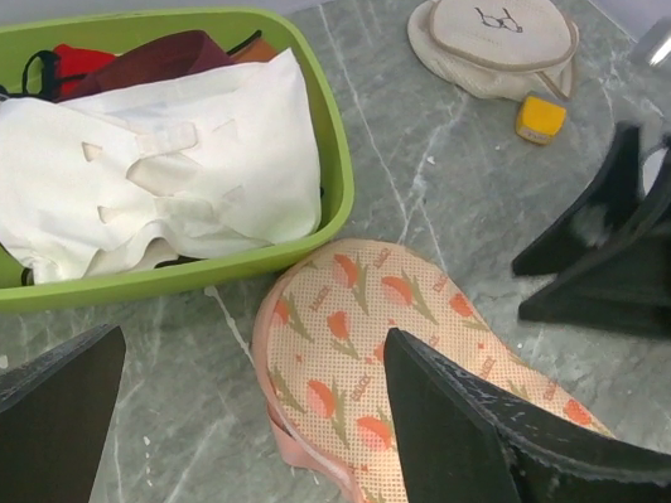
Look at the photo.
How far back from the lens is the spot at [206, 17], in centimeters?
52.1 centimeters.
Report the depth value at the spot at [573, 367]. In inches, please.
19.0 inches.
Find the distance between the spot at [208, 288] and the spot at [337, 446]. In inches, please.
6.8 inches.
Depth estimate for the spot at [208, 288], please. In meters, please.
0.466 meters.
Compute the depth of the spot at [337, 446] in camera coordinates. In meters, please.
0.391 meters.
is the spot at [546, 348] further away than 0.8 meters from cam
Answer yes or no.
No.
